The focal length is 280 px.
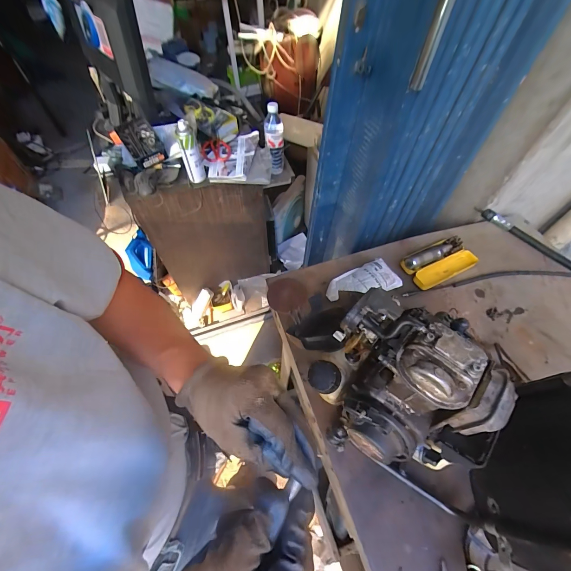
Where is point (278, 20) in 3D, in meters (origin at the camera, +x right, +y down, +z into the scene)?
(-0.042, -1.533, 1.638)

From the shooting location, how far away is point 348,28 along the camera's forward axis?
1.654ft

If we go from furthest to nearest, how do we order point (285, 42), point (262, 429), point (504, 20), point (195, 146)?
point (285, 42), point (195, 146), point (504, 20), point (262, 429)

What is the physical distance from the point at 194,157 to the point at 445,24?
642mm

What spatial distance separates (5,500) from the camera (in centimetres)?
19.0

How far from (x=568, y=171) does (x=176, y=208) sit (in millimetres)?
1179

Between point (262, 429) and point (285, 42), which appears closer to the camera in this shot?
point (262, 429)

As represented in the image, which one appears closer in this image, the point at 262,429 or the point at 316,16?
the point at 262,429

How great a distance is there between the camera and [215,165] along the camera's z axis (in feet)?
2.974

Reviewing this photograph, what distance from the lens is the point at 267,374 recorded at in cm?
26.8

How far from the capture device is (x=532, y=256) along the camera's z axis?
77.7 cm

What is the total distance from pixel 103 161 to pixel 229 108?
1.717ft

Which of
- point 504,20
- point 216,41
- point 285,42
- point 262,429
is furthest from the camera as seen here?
point 216,41

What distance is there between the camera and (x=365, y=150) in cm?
70.6

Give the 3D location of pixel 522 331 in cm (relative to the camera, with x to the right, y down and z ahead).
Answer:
(54.5, 10.5, 65.2)

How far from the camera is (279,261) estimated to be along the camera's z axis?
56.62 inches

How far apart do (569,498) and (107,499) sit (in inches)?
19.37

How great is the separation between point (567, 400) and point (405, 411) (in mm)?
224

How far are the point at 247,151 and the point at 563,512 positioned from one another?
1.032 meters

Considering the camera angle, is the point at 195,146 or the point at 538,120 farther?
the point at 195,146

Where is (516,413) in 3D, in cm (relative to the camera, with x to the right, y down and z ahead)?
(35.6, 19.7, 43.6)

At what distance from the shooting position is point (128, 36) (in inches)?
34.91

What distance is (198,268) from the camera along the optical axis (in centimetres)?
130.2
